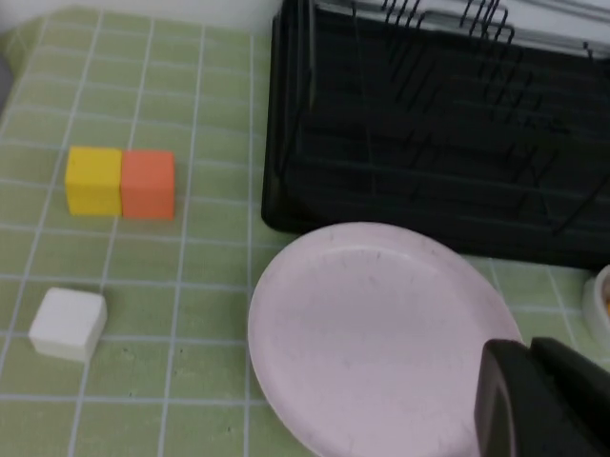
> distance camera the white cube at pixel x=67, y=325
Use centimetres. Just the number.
34.3
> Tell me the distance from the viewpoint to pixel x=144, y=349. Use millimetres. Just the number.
371
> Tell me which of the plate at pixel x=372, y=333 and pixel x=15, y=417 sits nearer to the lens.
pixel x=15, y=417
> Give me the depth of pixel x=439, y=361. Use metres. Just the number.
0.404
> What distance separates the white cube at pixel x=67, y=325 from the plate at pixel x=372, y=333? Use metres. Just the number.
0.200
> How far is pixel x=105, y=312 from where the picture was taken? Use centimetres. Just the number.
36.6
